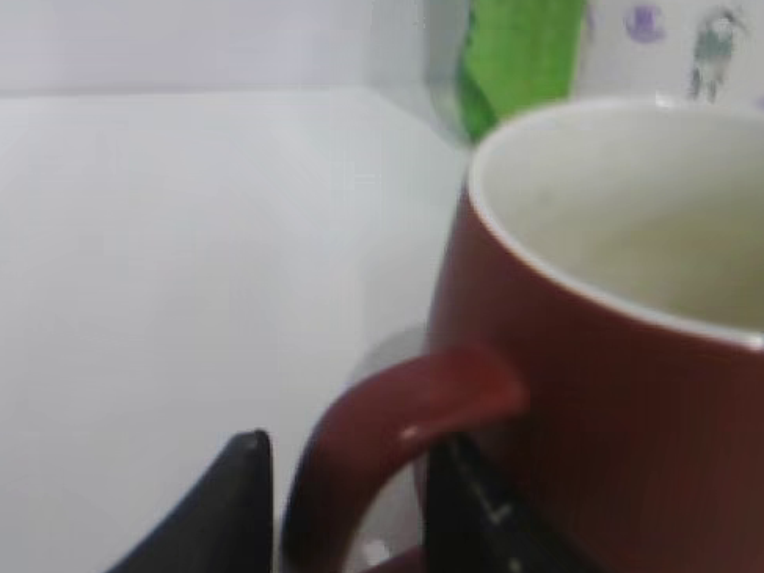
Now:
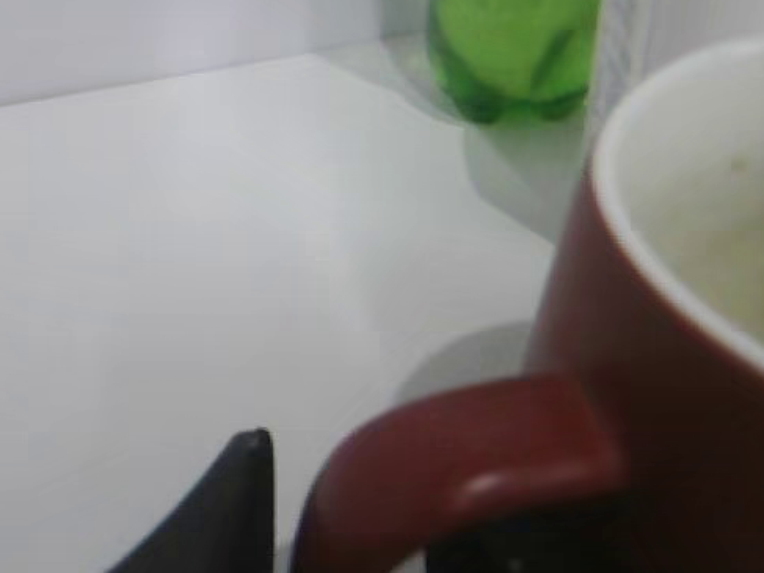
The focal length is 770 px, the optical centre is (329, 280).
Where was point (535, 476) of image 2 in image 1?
moved
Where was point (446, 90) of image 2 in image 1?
[465, 126]
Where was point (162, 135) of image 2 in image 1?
[233, 132]
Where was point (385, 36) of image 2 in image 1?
[425, 79]
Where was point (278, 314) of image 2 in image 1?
[297, 263]
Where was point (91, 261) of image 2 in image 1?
[164, 211]
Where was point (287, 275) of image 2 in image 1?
[310, 239]
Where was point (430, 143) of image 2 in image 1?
[444, 163]
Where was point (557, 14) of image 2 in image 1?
[555, 73]
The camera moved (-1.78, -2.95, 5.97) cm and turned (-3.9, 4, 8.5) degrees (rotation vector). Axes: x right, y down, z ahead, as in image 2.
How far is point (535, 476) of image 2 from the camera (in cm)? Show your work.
In image 1: it moved, so can't triangulate
Depth by eye ≈ 8.0 cm
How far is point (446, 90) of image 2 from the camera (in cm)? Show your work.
In image 1: (465, 126)
Lens distortion: small
Corrected for the turn = (465, 126) rotated by (3.9, -4, -8.5) degrees = (384, 58)
Disparity in x = 384 - 446 = -62 px
Pixels from centre = 384 - 329 = 55 px
Depth = (focal length * move right - pixels from centre * move ahead) / disparity = (770 * (-1.78) - 55 * 5.97) / (-62) = (-1370.6 - 328.35) / (-62) = -1698.95 / (-62) = 27.4 cm
